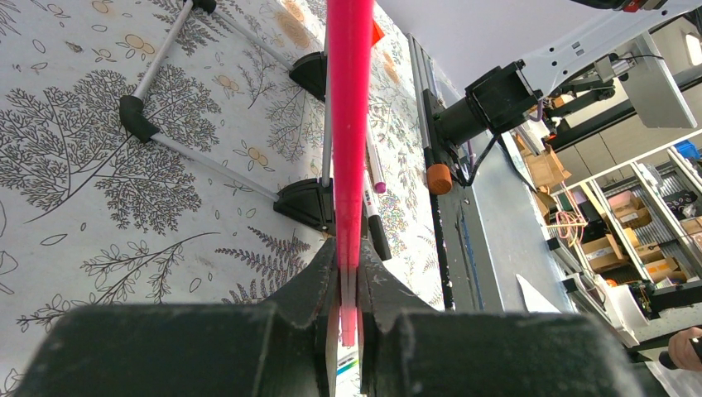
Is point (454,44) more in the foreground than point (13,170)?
No.
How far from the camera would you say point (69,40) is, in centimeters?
18.2
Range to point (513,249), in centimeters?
61.5
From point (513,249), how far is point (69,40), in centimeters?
63.0
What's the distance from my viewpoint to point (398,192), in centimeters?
38.6
